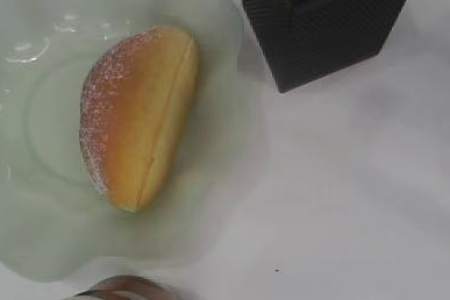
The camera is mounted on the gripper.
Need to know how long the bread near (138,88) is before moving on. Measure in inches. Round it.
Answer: 4 inches.
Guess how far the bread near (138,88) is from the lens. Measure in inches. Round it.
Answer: 13 inches.
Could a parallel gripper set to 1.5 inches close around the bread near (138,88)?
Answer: No.
